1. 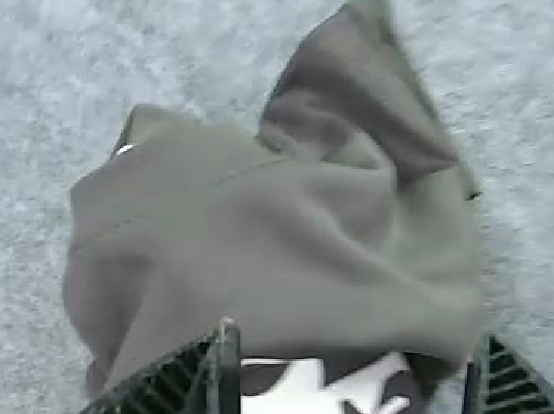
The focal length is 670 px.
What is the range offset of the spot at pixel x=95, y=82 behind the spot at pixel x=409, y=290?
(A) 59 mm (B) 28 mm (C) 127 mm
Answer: (A) 59 mm
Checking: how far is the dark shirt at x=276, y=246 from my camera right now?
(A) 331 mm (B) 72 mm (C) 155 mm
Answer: (C) 155 mm
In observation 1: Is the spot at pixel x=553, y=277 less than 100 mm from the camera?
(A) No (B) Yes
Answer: (A) No
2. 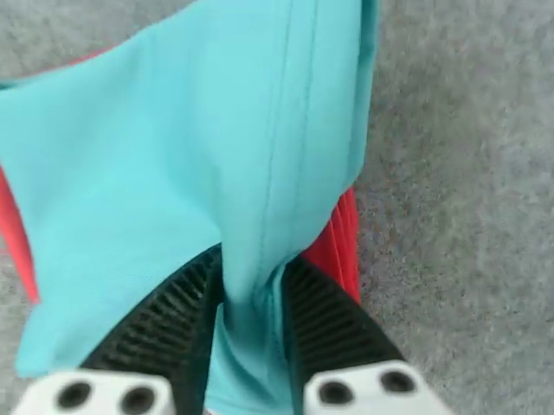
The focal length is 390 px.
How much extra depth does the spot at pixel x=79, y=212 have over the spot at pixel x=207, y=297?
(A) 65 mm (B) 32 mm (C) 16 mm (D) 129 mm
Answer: (A) 65 mm
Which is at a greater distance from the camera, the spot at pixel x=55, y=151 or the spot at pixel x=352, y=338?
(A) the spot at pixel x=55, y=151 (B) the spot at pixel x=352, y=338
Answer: (A) the spot at pixel x=55, y=151
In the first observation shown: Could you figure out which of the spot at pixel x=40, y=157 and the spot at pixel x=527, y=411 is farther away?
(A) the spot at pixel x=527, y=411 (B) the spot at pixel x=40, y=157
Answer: (B) the spot at pixel x=40, y=157
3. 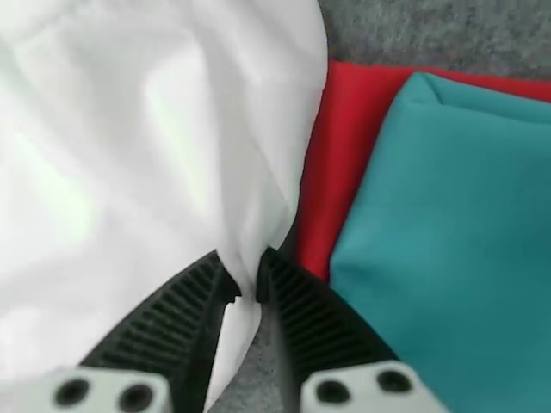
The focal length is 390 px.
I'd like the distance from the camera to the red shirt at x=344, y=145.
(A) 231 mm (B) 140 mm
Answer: (B) 140 mm
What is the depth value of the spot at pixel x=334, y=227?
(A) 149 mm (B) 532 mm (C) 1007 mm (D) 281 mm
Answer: (A) 149 mm
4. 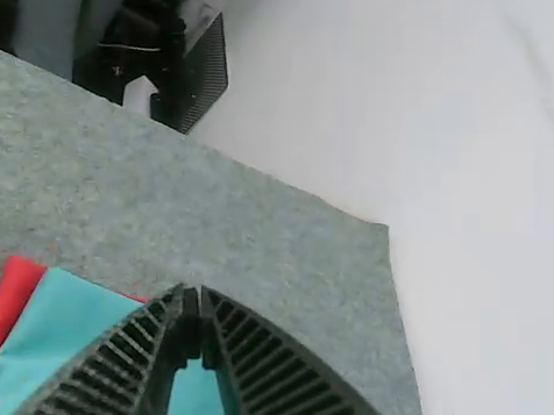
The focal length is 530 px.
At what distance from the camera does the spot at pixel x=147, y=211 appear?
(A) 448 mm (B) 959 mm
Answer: (A) 448 mm
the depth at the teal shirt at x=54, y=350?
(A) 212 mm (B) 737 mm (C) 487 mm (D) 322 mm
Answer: (D) 322 mm
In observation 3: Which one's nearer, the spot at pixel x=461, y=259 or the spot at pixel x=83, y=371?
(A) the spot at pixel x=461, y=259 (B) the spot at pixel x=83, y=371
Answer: (B) the spot at pixel x=83, y=371
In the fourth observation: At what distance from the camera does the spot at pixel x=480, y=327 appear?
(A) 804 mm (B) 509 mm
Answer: (B) 509 mm
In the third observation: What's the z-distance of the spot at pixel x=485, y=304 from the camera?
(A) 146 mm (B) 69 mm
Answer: (A) 146 mm
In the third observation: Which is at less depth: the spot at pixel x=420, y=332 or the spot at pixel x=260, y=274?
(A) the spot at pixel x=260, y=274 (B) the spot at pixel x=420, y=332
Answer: (A) the spot at pixel x=260, y=274
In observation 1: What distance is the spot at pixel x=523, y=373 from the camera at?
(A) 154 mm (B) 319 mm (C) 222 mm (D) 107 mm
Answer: (D) 107 mm
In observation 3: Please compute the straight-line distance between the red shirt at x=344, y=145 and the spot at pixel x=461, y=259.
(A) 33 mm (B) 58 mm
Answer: (B) 58 mm
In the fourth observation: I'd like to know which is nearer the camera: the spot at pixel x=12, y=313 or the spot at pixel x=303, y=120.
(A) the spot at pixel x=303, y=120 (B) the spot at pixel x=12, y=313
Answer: (B) the spot at pixel x=12, y=313
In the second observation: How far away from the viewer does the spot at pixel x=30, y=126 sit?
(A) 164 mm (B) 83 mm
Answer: (A) 164 mm
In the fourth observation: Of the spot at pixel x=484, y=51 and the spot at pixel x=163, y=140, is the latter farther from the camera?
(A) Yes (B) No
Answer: (B) No
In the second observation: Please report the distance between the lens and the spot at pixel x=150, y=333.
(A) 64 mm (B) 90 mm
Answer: (B) 90 mm
